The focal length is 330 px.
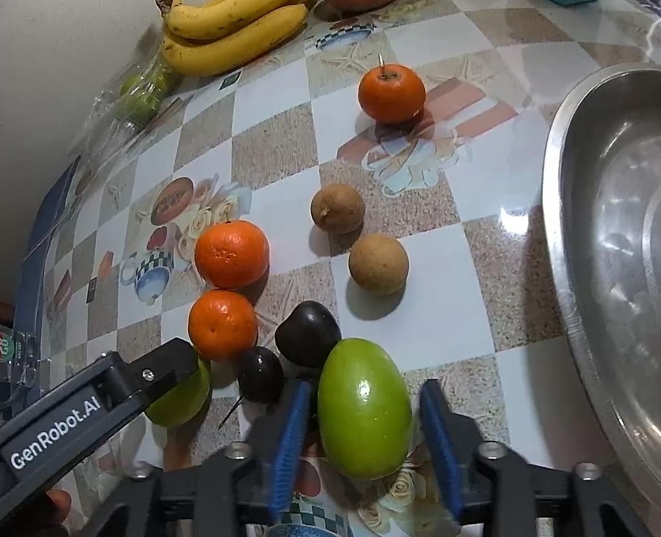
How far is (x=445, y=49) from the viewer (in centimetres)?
18.1

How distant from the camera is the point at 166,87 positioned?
31.8 centimetres

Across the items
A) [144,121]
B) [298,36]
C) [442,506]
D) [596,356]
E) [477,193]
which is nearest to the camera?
[596,356]

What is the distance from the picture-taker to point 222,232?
156mm

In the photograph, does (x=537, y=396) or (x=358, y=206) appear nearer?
(x=537, y=396)

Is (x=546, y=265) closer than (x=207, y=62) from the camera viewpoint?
Yes

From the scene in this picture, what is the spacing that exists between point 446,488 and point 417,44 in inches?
9.96

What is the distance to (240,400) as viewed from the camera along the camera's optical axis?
0.162 m

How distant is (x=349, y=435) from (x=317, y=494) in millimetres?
56

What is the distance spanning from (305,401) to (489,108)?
0.569ft

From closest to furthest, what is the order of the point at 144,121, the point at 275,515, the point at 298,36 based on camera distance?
the point at 275,515, the point at 298,36, the point at 144,121

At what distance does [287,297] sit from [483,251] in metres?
0.098

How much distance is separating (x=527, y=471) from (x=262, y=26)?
0.345 meters

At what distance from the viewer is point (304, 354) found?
136 mm

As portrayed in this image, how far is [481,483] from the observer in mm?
60

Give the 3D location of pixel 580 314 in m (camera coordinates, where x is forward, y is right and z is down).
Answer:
(0.085, 0.081, 0.013)

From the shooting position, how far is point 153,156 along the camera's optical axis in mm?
283

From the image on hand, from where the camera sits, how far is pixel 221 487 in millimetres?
59

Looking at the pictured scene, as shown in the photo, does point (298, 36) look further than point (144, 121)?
No

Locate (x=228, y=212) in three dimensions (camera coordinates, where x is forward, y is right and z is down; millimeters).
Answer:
(206, -66, -37)

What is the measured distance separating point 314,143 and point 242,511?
0.190 m

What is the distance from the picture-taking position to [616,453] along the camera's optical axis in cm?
6.3

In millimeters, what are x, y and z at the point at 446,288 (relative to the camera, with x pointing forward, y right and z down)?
(137, 50, 8)
